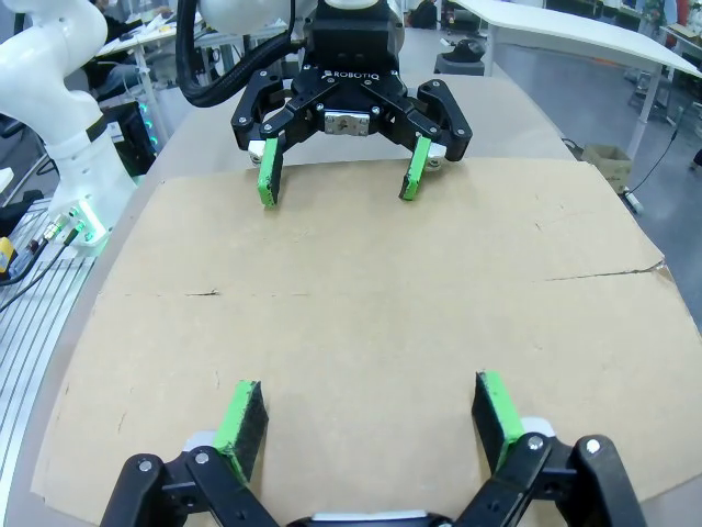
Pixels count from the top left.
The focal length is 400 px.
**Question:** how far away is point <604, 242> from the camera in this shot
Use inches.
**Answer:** It's roughly 11.4 inches from the lens.

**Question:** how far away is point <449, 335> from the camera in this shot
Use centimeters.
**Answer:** Its depth is about 19.9 centimeters.

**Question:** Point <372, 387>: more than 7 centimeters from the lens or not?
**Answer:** yes

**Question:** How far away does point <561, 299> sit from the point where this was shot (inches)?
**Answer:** 8.3 inches, roughly.

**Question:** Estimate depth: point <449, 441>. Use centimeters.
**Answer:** Its depth is about 15.7 centimeters.

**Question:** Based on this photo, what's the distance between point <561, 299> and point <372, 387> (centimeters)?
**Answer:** Estimated: 12.5 centimeters.

